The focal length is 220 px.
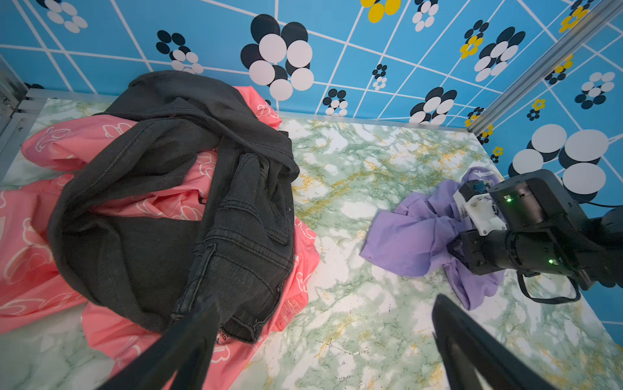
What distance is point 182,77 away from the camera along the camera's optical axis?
39.1cm

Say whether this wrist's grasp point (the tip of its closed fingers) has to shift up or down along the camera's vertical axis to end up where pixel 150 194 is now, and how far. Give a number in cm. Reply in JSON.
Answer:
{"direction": "up", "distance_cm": 3.7}

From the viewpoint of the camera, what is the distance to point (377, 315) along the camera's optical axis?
1.230 feet

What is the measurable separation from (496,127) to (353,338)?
0.830 meters

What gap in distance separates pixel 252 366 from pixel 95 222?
24.9 centimetres

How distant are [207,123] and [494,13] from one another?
65.4cm

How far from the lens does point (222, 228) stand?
24.3cm

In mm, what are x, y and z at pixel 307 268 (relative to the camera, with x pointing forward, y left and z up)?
(342, 24, -127)

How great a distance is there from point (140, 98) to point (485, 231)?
653 mm

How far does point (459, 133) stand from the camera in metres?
0.768

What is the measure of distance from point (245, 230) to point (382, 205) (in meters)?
0.336

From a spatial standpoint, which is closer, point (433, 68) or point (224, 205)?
point (224, 205)

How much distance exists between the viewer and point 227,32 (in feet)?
1.361

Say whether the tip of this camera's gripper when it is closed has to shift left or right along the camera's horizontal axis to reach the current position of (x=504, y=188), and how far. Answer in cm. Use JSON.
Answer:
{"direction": "right", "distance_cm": 24.9}

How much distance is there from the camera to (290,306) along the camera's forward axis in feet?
1.073

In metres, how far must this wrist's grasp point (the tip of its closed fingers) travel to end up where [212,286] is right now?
0.159

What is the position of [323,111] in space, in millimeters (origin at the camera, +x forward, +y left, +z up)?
(626, -1, 191)

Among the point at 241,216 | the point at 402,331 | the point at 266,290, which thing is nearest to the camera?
the point at 241,216

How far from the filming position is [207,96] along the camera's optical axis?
14.05 inches

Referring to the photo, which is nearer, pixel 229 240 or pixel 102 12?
pixel 229 240

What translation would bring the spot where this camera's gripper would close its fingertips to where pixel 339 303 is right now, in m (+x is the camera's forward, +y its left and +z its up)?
(0.272, -0.029, -0.139)

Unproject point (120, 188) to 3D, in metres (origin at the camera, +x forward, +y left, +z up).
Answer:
(0.252, 0.234, -0.007)

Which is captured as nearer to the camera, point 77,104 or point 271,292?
point 271,292

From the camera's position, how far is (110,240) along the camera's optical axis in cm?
23.6

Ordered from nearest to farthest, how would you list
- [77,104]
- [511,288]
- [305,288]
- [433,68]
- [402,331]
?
[305,288] → [402,331] → [77,104] → [511,288] → [433,68]

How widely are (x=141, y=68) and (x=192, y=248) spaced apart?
385 millimetres

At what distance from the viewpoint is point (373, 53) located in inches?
20.35
